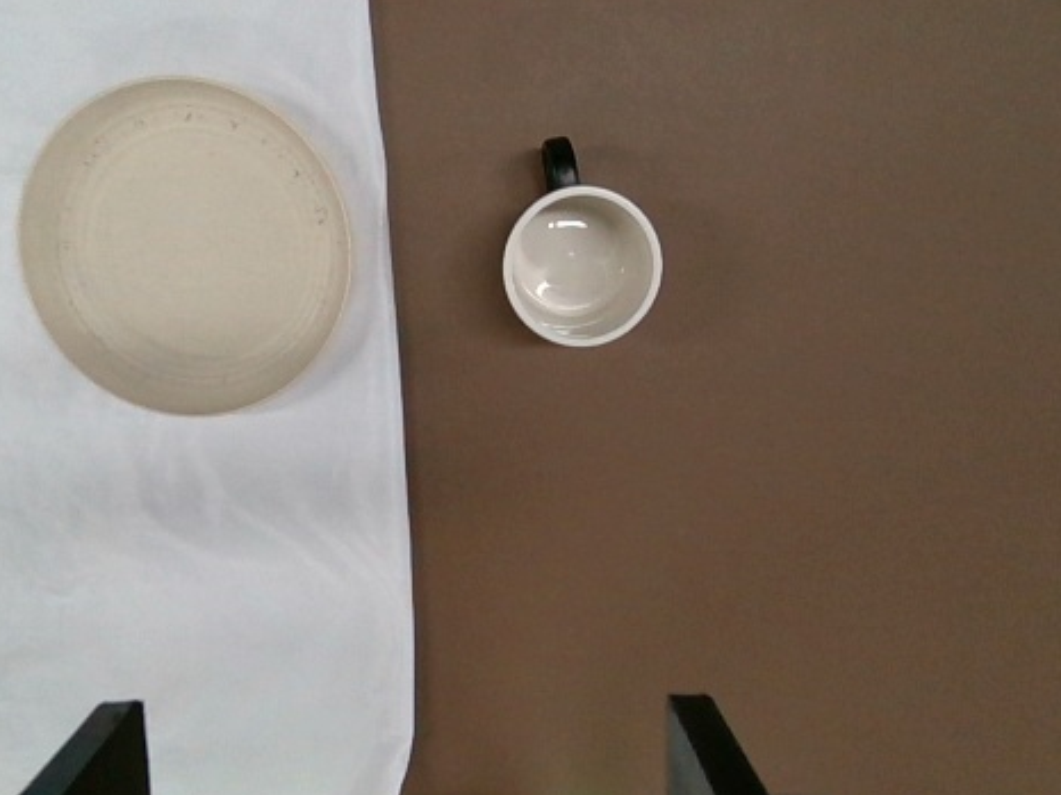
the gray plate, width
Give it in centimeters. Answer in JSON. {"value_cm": 22.8}
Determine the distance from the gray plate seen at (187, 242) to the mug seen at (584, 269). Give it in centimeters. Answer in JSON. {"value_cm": 27.3}
